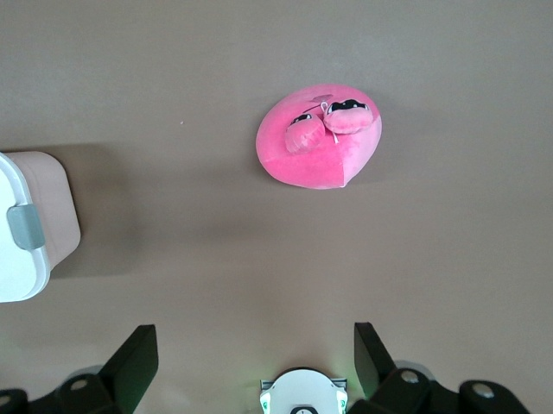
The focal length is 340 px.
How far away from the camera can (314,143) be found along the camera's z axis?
1.284 feet

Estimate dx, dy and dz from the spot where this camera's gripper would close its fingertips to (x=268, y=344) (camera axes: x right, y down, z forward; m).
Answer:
(-0.011, 0.227, 0.538)

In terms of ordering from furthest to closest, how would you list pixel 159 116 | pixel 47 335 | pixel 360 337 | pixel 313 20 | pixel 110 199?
pixel 47 335 > pixel 110 199 > pixel 159 116 > pixel 313 20 > pixel 360 337

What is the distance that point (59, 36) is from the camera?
0.542m

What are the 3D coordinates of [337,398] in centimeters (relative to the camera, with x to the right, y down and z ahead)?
(12.3, 39.7, 69.1)

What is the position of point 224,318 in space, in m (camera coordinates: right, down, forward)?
(-0.112, 0.227, 0.686)

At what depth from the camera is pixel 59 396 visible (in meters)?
0.099

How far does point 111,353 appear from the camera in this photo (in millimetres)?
719

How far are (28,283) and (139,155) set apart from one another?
263 millimetres

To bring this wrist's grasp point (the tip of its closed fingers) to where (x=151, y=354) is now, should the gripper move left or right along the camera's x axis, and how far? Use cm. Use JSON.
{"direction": "left", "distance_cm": 4.5}

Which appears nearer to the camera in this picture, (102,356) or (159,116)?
(159,116)

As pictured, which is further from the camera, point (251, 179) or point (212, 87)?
point (251, 179)

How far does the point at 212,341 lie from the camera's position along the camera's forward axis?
70.3 cm

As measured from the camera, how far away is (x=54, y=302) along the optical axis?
2.254 feet

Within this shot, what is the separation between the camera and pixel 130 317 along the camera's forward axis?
692 millimetres

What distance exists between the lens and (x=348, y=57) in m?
0.539

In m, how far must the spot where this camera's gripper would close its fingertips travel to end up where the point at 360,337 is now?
0.051

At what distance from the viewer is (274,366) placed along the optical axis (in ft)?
2.354

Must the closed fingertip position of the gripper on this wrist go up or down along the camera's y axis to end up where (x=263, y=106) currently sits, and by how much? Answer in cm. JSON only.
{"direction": "up", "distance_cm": 23.2}

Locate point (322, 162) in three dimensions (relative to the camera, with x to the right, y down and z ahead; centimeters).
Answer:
(5.9, -6.1, 44.7)

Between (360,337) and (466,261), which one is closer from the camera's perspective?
(360,337)

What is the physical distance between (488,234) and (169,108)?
2.035 ft

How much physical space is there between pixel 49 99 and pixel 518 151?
0.817 m

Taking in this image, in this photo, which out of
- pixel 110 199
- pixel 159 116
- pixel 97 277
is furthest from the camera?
pixel 97 277

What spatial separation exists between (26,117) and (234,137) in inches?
14.48

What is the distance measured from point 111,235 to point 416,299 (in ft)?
1.997

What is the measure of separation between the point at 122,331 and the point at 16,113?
46.3 cm
